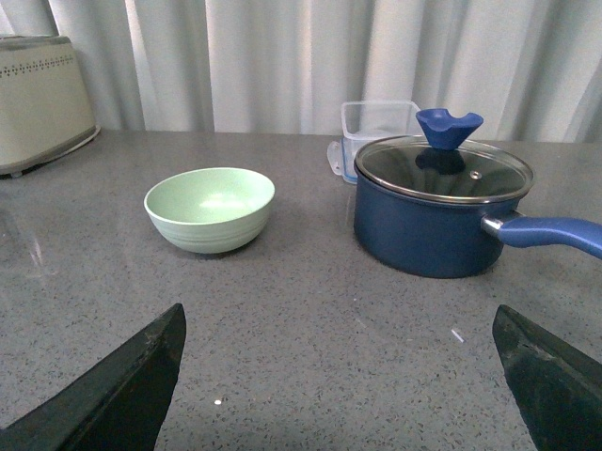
Prompt: In this picture, the dark navy lidded pot seen at x=443, y=201 is left of the gripper or right?
Response: Right.

Prompt: How far is it from the fingertips to the green bowl seen at x=209, y=207? A rough figure will do.
Response: 38 centimeters.

Prompt: How far is it, along the gripper's heading, from the fingertips to the dark navy lidded pot seen at x=443, y=201? A rough figure will do.
Response: 21 centimeters.

